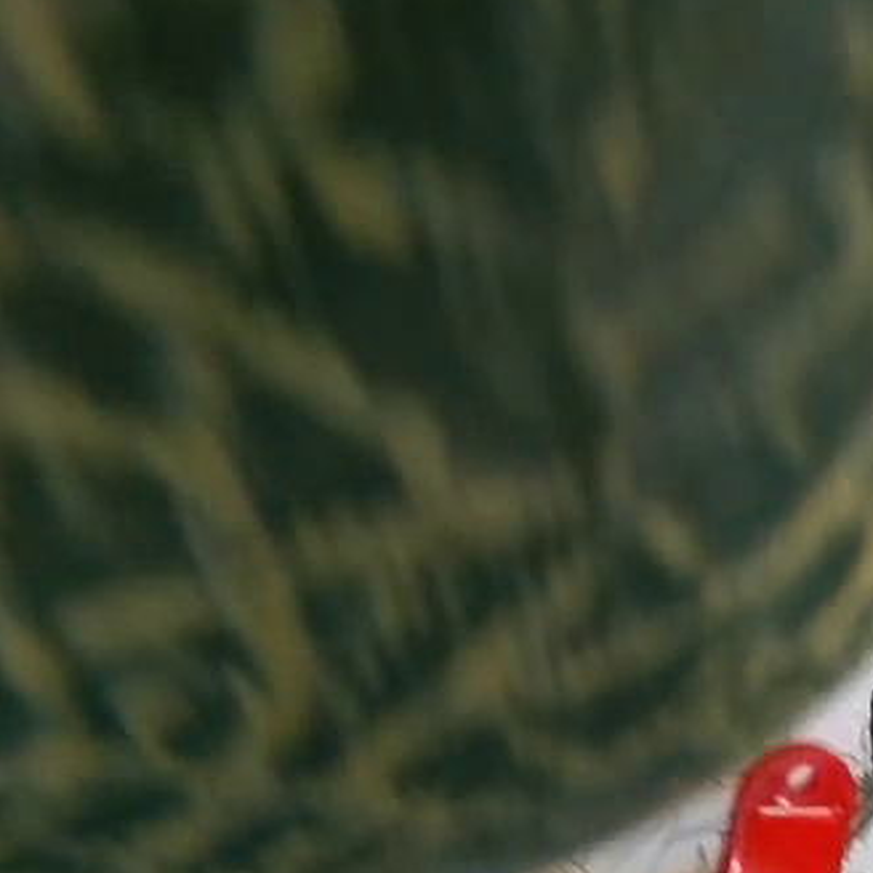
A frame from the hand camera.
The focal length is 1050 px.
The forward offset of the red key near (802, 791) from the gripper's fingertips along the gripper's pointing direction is 0.6 centimetres.
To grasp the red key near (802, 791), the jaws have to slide right.
